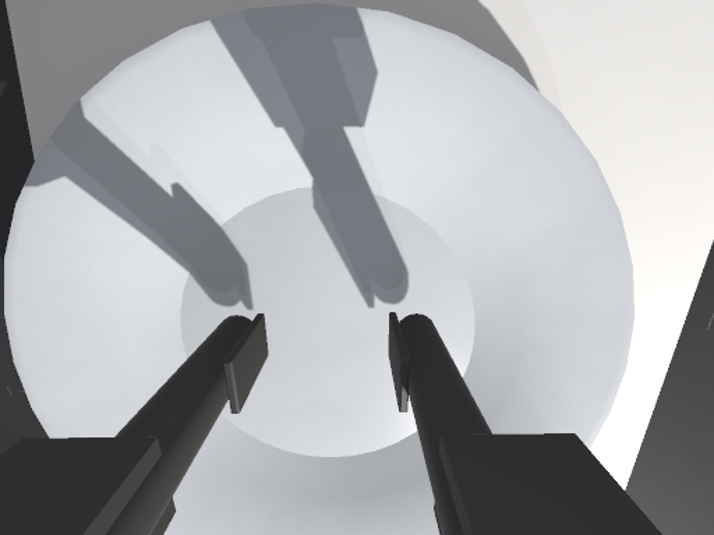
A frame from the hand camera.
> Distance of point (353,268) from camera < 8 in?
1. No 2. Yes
2
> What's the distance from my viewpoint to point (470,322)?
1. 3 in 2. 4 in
2
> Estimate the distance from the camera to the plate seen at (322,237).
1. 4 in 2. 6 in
1
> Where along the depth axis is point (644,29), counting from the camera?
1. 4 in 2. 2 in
1
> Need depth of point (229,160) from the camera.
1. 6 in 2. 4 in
2
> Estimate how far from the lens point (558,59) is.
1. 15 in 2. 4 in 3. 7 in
2
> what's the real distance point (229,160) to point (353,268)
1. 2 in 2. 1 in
1
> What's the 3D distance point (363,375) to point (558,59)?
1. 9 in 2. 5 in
2
